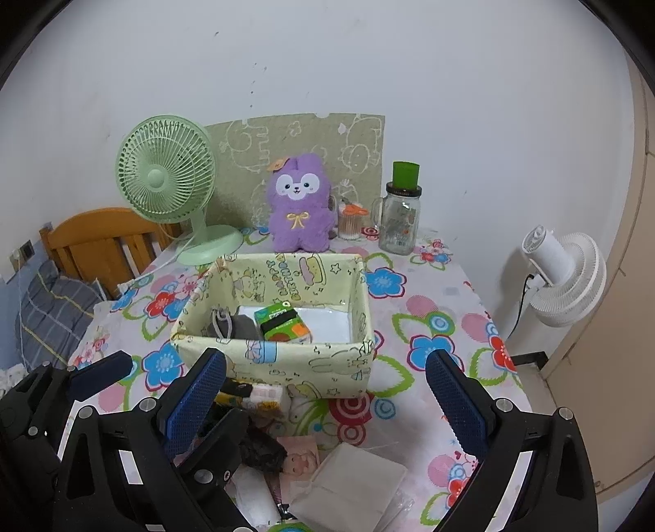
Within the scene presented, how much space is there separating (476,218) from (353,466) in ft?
2.153

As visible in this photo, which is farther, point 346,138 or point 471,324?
point 346,138

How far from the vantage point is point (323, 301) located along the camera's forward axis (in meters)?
0.356

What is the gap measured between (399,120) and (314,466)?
630 millimetres

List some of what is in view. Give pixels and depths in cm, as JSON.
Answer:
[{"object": "white folded napkin pack", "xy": [352, 487], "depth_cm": 15.6}, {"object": "pink pack", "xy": [301, 456], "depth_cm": 19.8}, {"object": "box", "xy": [278, 360], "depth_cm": 20.8}]

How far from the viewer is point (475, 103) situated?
0.411 meters

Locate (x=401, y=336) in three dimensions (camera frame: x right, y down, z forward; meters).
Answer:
(0.105, 0.078, 0.334)

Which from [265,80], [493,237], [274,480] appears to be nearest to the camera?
[274,480]

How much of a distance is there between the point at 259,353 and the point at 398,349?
19.1 centimetres

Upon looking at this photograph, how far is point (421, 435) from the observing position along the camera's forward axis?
8.52 inches

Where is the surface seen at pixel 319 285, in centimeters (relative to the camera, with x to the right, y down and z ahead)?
(-0.8, 0.6, 34.2)

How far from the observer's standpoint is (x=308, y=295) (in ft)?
1.151

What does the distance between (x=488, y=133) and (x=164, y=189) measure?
2.373ft

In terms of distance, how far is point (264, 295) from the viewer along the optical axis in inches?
13.98

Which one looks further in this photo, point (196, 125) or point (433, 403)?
point (196, 125)

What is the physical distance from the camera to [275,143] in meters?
0.517

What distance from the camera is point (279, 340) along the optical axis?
28.8 centimetres

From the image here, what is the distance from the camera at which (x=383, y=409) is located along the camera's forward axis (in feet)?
0.812
